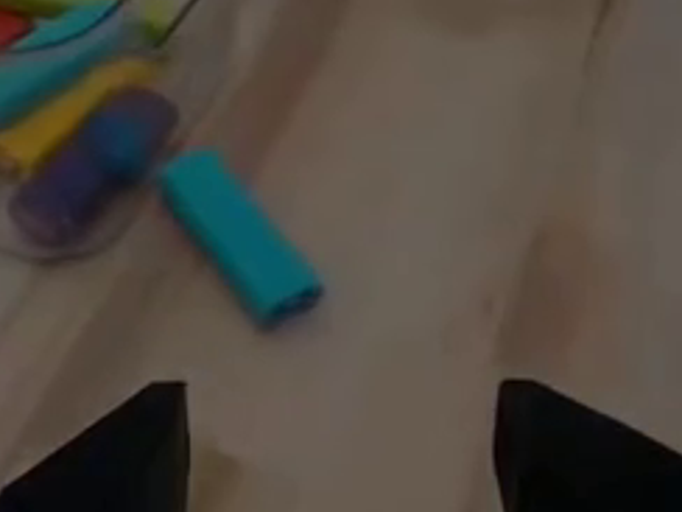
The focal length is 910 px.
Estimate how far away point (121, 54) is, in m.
0.375
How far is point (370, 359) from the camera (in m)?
0.314
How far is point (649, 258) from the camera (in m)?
0.346
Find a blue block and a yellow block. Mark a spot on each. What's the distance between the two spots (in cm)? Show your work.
Blue block: at (258, 261), depth ≈ 31.9 cm
Yellow block: at (18, 149), depth ≈ 34.1 cm
Offset across the image ≈ 10.0 cm
Depth offset = 34.1 − 31.9 = 2.2 cm
Distance = √(offset across the image² + depth offset²) = √(10.0² + 2.2²) = 10.2 cm
